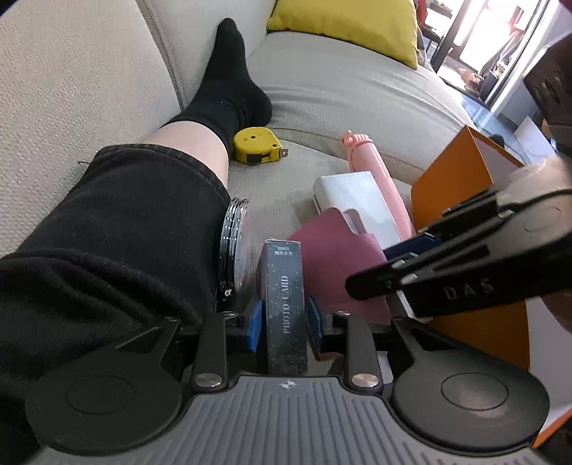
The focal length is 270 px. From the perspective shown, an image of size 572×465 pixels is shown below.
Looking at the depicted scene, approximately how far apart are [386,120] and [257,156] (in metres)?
0.244

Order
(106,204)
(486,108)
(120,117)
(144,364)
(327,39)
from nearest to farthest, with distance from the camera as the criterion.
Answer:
(144,364), (106,204), (120,117), (327,39), (486,108)

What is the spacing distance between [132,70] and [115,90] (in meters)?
0.036

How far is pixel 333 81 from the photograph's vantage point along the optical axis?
1.398 ft

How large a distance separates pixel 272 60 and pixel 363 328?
0.542 meters

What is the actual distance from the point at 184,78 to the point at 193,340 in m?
0.329

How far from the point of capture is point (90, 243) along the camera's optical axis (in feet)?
0.322

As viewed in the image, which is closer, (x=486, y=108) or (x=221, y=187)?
(x=221, y=187)

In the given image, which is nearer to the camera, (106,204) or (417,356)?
(417,356)

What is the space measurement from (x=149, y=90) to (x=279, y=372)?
0.921ft

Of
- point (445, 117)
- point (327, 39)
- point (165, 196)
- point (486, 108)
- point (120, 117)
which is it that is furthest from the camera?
point (486, 108)

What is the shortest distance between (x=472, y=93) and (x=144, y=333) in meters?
3.325

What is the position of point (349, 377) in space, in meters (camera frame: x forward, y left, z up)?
(0.062, -0.016, -0.035)

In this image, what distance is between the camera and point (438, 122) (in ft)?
1.476

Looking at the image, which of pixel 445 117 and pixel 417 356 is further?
pixel 445 117

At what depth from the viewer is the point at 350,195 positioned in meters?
0.238

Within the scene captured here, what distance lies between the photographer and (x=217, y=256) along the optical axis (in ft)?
0.548

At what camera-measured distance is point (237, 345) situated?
0.098m

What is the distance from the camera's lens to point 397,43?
1.858 ft

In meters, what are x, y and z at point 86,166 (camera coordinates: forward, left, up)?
(0.156, 0.153, 0.056)

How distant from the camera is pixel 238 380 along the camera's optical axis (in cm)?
6.1

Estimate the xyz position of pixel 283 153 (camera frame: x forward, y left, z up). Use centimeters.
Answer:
(29.3, 0.4, 9.9)

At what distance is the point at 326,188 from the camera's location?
23.6 centimetres
